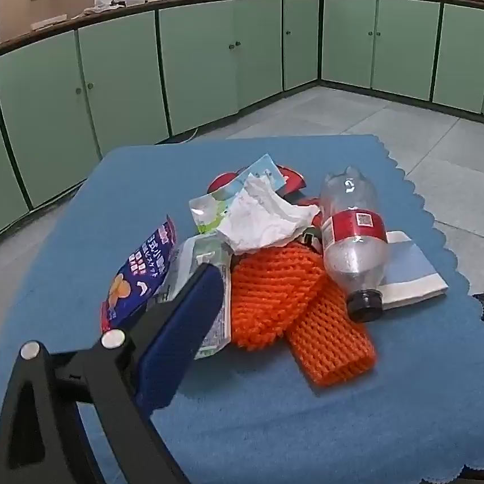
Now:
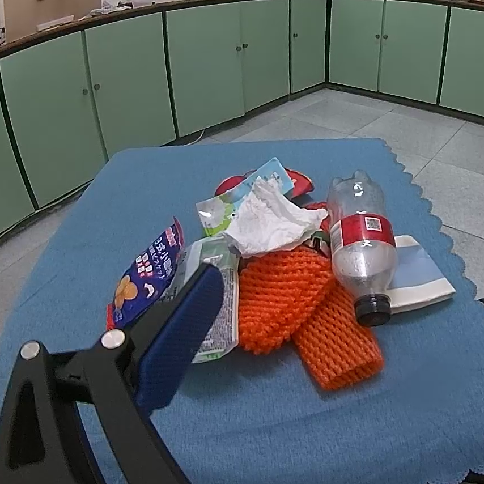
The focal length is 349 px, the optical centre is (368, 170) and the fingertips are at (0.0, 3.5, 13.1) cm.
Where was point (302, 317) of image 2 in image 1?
[295, 313]
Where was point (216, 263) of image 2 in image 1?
[211, 261]
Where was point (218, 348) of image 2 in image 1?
[211, 344]
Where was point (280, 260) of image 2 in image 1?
[273, 256]
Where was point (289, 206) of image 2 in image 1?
[281, 202]
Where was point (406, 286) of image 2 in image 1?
[398, 282]
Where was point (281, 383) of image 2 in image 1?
[276, 379]
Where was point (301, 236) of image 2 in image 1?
[293, 232]
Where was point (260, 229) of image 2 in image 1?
[253, 225]
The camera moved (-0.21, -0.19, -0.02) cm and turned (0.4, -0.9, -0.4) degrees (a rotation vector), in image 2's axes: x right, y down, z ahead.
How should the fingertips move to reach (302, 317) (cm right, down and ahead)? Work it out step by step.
In image 1: (295, 313)
Lens distortion: too large to triangulate
Depth ≈ 27.1 cm
Right of the camera ≈ -5.6 cm
Down from the camera ≈ 12.3 cm
Offset = (right, down, depth) - fingertips = (-5.6, 12.3, 27.1) - (0.0, 3.5, 13.1) = (-5.6, 8.8, 14.0) cm
Would closing now pinch that exact spot? no
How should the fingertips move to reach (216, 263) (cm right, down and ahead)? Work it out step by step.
In image 1: (211, 261)
Lens distortion: too large to triangulate
Depth ≈ 28.8 cm
Right of the camera ≈ -13.9 cm
Down from the camera ≈ 8.5 cm
Offset = (right, down, depth) - fingertips = (-13.9, 8.5, 28.8) - (0.0, 3.5, 13.1) = (-13.9, 5.0, 15.7) cm
Would closing now pinch that exact spot? no
